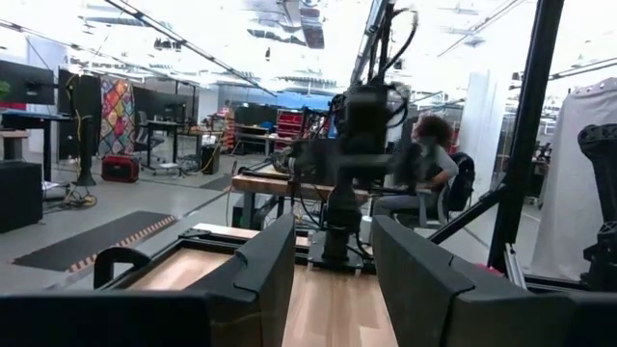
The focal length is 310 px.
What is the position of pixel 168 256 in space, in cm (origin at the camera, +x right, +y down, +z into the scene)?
(-31.2, 17.8, 68.2)

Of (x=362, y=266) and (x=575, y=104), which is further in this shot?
(x=575, y=104)

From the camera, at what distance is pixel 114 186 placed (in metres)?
4.484

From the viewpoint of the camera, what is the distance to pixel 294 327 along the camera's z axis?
0.496 meters

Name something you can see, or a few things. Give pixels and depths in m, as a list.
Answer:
- person (429, 164): 0.415 m

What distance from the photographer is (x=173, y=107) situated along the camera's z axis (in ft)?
18.420

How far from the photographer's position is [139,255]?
597mm

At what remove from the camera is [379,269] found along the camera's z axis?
0.096 meters

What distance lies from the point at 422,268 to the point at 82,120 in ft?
15.570

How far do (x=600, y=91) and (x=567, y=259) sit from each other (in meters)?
1.411

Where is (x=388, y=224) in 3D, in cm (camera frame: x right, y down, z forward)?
(2.4, 1.5, 9.7)

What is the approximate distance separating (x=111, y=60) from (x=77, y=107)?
2179 mm

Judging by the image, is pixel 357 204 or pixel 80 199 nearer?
pixel 357 204

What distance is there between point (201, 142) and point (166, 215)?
8.184ft

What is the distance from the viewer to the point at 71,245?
8.292ft

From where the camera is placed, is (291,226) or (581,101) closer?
(291,226)

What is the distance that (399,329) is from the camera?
0.082m

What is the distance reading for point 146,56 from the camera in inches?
219.45
